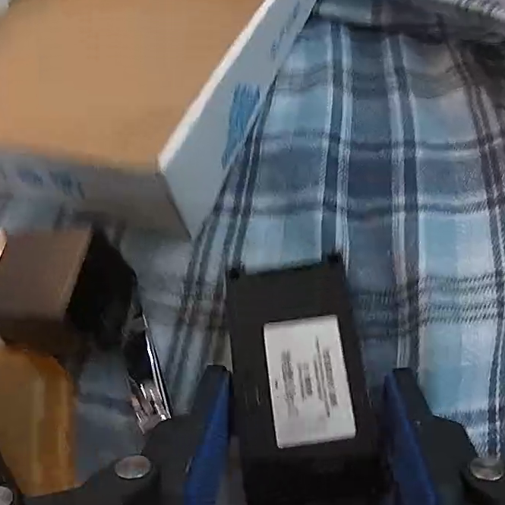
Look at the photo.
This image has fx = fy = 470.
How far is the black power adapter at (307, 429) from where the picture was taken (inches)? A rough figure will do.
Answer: About 4 inches from the camera.
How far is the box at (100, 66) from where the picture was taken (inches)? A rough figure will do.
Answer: About 8 inches from the camera.
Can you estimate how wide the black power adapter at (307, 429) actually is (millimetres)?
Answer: 32 millimetres, roughly.
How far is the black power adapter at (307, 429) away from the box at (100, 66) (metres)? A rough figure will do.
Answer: It's about 0.20 metres.
